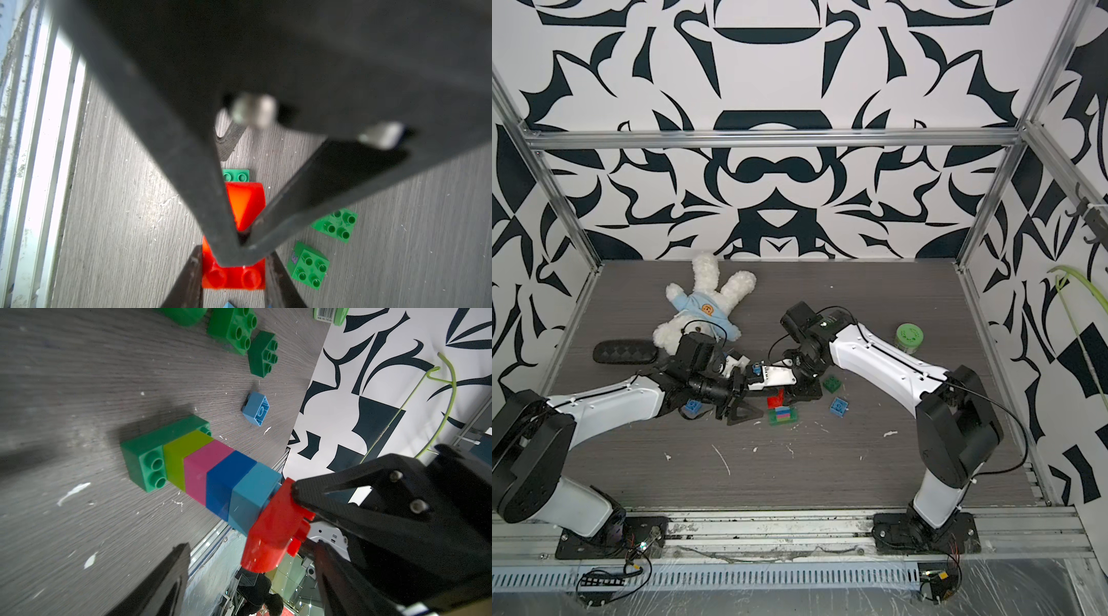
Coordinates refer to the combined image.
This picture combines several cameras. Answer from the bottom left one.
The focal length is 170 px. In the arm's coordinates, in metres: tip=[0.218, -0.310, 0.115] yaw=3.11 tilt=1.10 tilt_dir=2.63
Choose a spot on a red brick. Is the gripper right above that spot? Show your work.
Red brick: at (274, 529)
Going straight down, the gripper lands at: (250, 553)
Gap right in the picture: about 0.012 m
Gap up in the picture: about 0.016 m
Picture right, in the arm's axes = (cos(yaw), sin(yaw)) = (cos(3.11), sin(3.11)) = (-1.000, 0.032)
Picture up, in the arm's axes = (-sin(yaw), cos(yaw)) = (-0.032, -1.000)
Move = gap right * picture right + gap up * picture up = 0.012 * (-1.000, 0.032) + 0.016 * (-0.032, -1.000) = (-0.013, -0.016) m
New position = tip + move = (0.218, -0.310) + (-0.013, -0.016) = (0.205, -0.326) m
Length of the move = sqrt((-0.013)^2 + (-0.016)^2) = 0.021 m
Lined up (within 0.02 m)? 0.021 >= 0.02, so no
